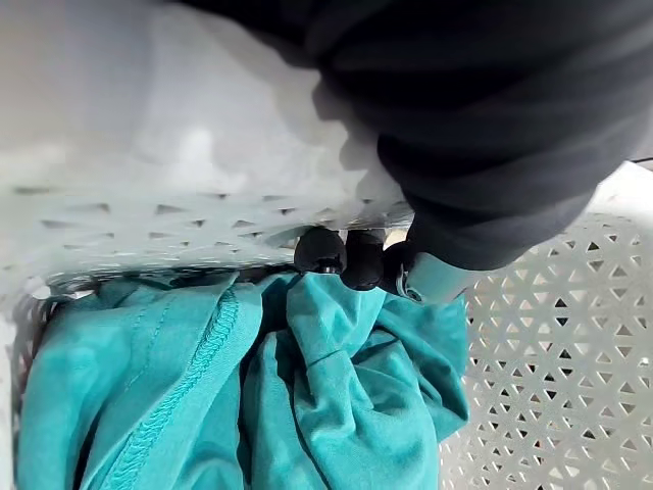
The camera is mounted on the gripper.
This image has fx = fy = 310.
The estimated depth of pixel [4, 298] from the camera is 4 in.
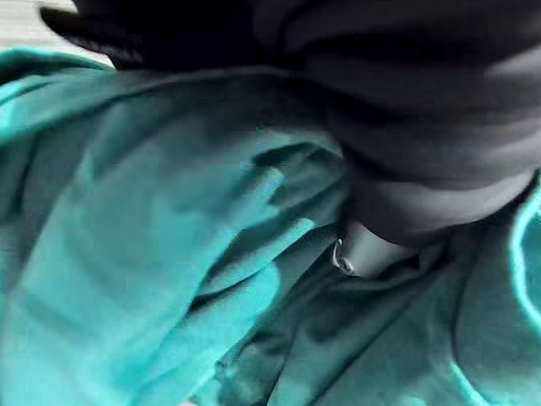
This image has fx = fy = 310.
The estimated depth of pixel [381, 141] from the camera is 3 in.
